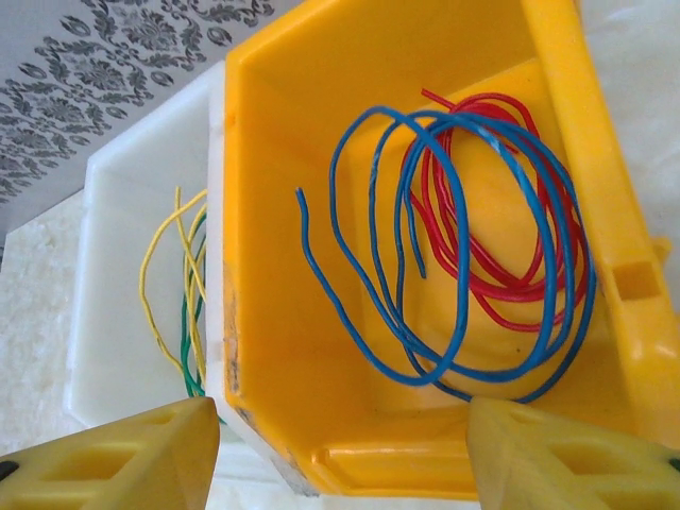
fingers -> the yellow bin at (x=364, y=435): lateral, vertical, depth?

0.009 metres right / 0.051 metres down / 0.040 metres forward

